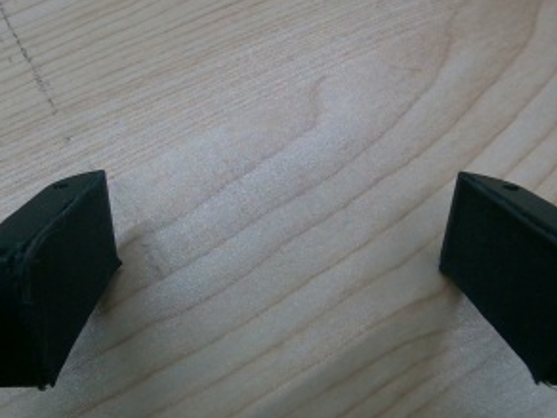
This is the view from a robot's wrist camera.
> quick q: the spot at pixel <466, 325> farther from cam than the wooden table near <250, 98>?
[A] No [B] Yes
[A]
